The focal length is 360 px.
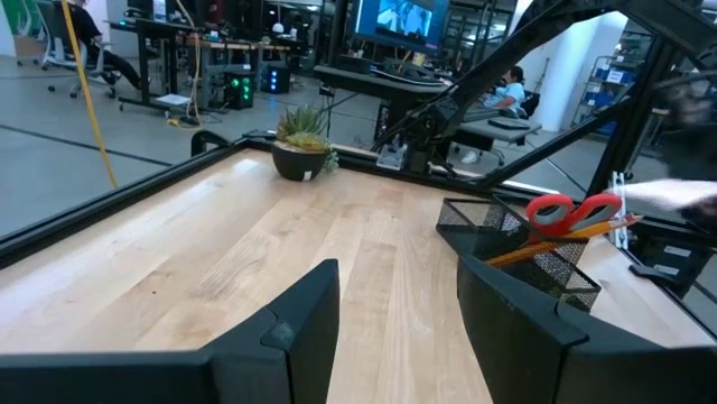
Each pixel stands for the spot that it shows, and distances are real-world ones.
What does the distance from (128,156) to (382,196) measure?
8.742 ft

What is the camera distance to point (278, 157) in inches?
24.75

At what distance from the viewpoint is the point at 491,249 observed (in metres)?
0.45

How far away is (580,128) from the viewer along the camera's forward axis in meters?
0.67

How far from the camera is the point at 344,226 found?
520 mm

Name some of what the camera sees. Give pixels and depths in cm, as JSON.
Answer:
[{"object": "organizer", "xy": [520, 240], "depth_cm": 41.1}]

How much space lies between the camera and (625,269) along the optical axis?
539 millimetres

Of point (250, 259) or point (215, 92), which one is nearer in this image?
point (250, 259)

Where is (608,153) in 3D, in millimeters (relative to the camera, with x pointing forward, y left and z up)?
(680, -468, 99)

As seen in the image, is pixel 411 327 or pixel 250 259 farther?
pixel 250 259

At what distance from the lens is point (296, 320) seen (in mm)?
68

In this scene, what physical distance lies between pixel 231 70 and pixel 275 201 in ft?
12.52

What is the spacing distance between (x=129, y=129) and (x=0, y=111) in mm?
1044

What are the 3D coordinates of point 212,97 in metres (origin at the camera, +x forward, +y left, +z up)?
(3.885, 1.607, 1.164)

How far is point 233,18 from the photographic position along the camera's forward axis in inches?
147.55

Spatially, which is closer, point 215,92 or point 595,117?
point 595,117

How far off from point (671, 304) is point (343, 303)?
1.431ft

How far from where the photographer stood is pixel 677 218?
74.9 centimetres
